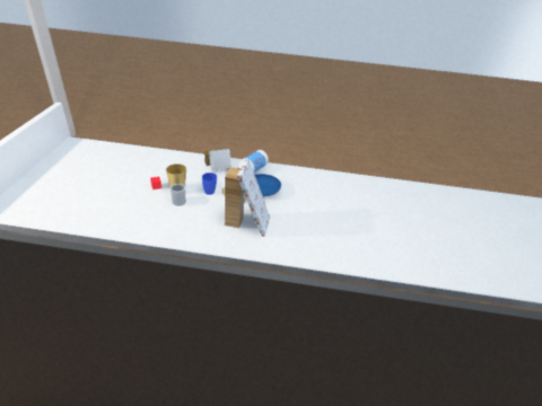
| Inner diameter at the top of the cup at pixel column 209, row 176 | 51 millimetres |
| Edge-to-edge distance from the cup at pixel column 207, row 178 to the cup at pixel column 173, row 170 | 51 millimetres |
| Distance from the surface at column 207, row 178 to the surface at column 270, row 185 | 232 millimetres |
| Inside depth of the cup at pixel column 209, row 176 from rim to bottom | 60 millimetres |
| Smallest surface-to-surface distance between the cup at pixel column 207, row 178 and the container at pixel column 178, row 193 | 65 millimetres |
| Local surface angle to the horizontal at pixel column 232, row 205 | 90 deg |
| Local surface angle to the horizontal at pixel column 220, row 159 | 60 deg |
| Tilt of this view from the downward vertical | 52 deg |
